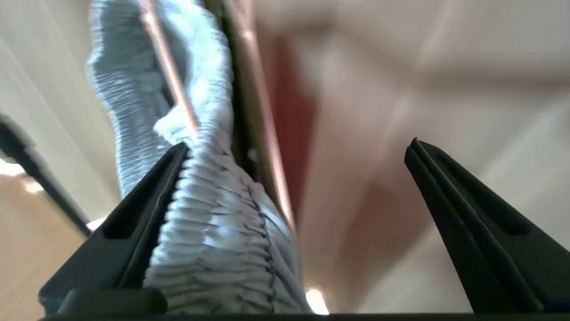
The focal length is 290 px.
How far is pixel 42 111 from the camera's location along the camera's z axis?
0.506 meters

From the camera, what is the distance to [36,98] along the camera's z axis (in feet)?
1.587

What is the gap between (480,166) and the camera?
1.049ft

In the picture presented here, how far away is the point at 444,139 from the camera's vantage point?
1.015ft
